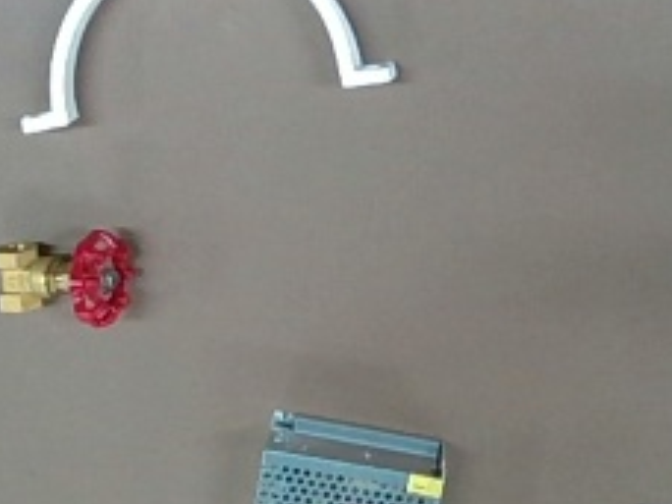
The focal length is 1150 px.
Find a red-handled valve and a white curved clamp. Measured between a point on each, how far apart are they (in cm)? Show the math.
Red-handled valve: at (33, 272), depth ≈ 62.0 cm
White curved clamp: at (361, 75), depth ≈ 59.2 cm
Gap across the image ≈ 20.7 cm
Depth gap = 62.0 − 59.2 = 2.8 cm
Straight-line distance = √(gap across the image² + depth gap²) = √(20.7² + 2.8²) = 20.9 cm
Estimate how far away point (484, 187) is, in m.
0.62
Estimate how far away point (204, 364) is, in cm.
64.7
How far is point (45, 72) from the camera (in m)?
0.62
